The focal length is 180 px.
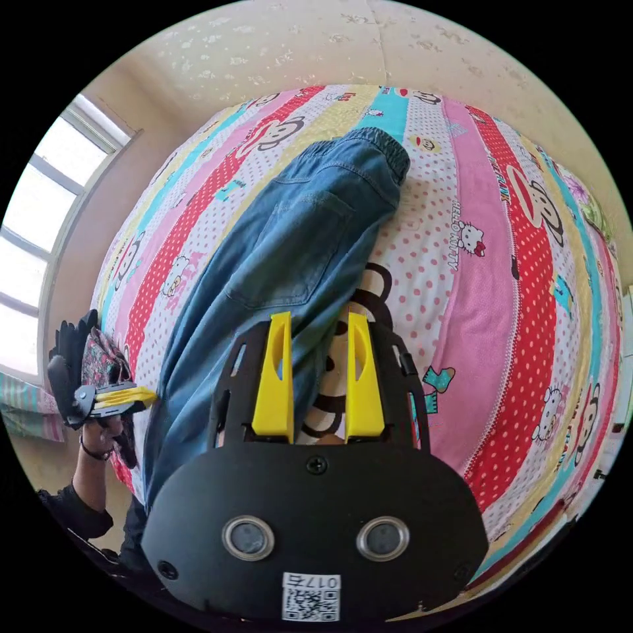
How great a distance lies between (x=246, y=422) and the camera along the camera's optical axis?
0.198 feet

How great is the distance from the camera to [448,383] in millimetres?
164

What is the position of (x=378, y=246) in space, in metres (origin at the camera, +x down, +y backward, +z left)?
(-0.090, -0.203, -0.074)

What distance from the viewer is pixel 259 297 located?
0.640 ft

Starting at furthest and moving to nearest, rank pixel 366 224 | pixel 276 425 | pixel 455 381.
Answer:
pixel 366 224 → pixel 455 381 → pixel 276 425

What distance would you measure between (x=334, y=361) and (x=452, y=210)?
10.77 inches

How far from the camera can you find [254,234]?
0.217m

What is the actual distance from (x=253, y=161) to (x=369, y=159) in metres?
0.281

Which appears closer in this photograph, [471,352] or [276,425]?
[276,425]

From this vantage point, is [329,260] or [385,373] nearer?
[385,373]

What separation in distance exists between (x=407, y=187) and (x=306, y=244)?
194mm

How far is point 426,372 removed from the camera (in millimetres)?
171

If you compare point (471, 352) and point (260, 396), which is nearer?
point (260, 396)

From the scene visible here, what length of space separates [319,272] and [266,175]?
0.248 m

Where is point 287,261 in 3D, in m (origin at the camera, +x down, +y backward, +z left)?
(-0.063, -0.186, 0.030)

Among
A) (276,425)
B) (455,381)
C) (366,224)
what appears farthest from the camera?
(366,224)

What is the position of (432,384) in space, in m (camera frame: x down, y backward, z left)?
(0.066, -0.168, -0.125)

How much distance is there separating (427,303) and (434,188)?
19.9 cm

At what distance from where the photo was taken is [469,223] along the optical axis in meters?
0.188

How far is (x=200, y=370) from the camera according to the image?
8.19 inches

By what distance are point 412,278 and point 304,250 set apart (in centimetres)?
12.5

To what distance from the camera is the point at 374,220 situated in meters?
0.198

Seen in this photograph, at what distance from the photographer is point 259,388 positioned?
0.072 m
